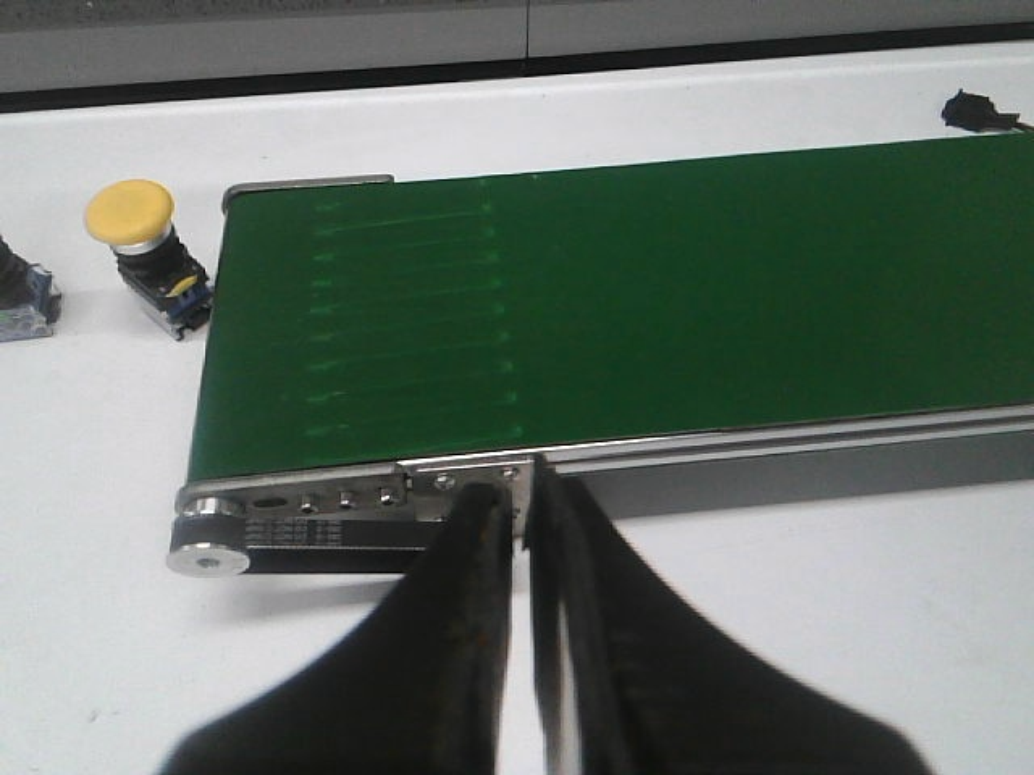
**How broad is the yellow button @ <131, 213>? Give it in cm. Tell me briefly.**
Looks like 3.8 centimetres.

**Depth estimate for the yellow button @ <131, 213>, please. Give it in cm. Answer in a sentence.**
It's about 35.8 centimetres away.

